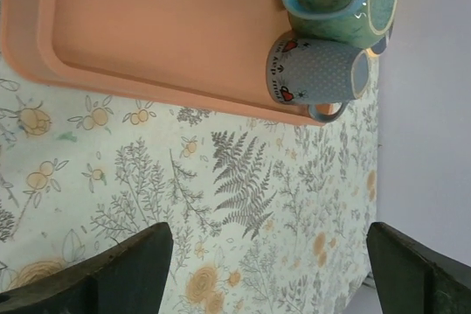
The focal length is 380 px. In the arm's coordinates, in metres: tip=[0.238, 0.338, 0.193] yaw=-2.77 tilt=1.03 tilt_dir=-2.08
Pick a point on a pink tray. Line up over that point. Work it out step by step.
Pink tray: at (160, 35)
Spot straight below the gripper: (59, 164)
Error right in the picture ≈ 0.077 m
Error up in the picture ≈ 0.086 m
Picture right, in the arm's axes = (cos(yaw), sin(yaw)) = (cos(-2.77), sin(-2.77)) = (-0.932, -0.363)
Picture up, in the arm's axes = (-sin(yaw), cos(yaw)) = (0.363, -0.932)
Move = error right × picture right + error up × picture up = 0.077 × (-0.932, -0.363) + 0.086 × (0.363, -0.932) = (-0.041, -0.108) m
Goal = tip + move = (0.238, 0.338) + (-0.041, -0.108) = (0.197, 0.230) m
Distance to move = √((-0.041)² + (-0.108)²) = 0.116 m
Lined up before the move (within 0.02 m)? 0.116 ≥ 0.02, so no
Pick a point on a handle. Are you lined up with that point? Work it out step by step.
Handle: at (325, 118)
Spot straight below the gripper: (59, 164)
Error right in the picture ≈ 0.284 m
Error up in the picture ≈ 0.003 m
Picture right, in the arm's axes = (cos(yaw), sin(yaw)) = (cos(-2.77), sin(-2.77)) = (-0.932, -0.363)
Picture up, in the arm's axes = (-sin(yaw), cos(yaw)) = (0.363, -0.932)
Move = error right × picture right + error up × picture up = 0.284 × (-0.932, -0.363) + 0.003 × (0.363, -0.932) = (-0.264, -0.106) m
Goal = tip + move = (0.238, 0.338) + (-0.264, -0.106) = (-0.026, 0.232) m
Distance to move = √((-0.264)² + (-0.106)²) = 0.284 m
Lined up (within 0.02 m)? 0.284 ≥ 0.02, so no
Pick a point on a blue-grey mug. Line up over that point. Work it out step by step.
Blue-grey mug: at (317, 67)
Spot straight below the gripper: (59, 164)
Error right in the picture ≈ 0.213 m
Error up in the picture ≈ 0.061 m
Picture right, in the arm's axes = (cos(yaw), sin(yaw)) = (cos(-2.77), sin(-2.77)) = (-0.932, -0.363)
Picture up, in the arm's axes = (-sin(yaw), cos(yaw)) = (0.363, -0.932)
Move = error right × picture right + error up × picture up = 0.213 × (-0.932, -0.363) + 0.061 × (0.363, -0.932) = (-0.176, -0.134) m
Goal = tip + move = (0.238, 0.338) + (-0.176, -0.134) = (0.062, 0.204) m
Distance to move = √((-0.176)² + (-0.134)²) = 0.221 m
Lined up before the move (within 0.02 m)? 0.221 ≥ 0.02, so no
